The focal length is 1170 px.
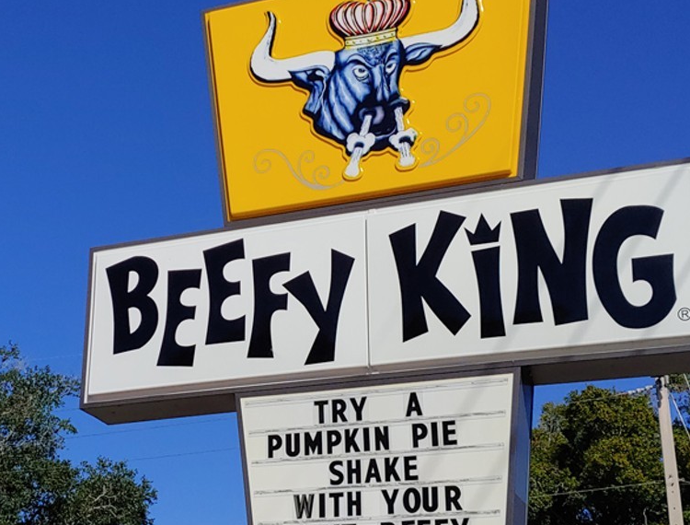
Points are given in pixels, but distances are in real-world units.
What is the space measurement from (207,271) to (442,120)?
2.28m

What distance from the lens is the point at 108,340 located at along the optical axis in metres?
9.70

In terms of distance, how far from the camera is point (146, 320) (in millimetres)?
9655

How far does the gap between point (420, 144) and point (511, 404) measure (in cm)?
227

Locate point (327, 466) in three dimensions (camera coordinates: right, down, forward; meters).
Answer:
(-0.14, 1.55, 8.85)

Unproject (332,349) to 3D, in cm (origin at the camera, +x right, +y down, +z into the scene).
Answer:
(-10, 67, 903)

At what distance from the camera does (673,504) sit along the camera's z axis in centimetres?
1824

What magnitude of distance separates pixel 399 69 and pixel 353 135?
0.65 meters

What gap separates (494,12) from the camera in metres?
9.37

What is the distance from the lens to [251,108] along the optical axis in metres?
10.0

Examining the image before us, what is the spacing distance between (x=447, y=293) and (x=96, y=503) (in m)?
27.0

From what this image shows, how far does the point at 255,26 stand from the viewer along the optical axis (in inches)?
402

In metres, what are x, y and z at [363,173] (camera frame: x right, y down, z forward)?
(0.15, -0.72, 9.49)

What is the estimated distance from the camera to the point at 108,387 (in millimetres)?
9541

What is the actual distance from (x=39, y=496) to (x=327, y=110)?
2680cm

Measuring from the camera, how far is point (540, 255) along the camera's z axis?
8.64 metres

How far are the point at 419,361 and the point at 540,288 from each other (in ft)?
3.45

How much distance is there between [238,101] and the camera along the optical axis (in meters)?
10.1
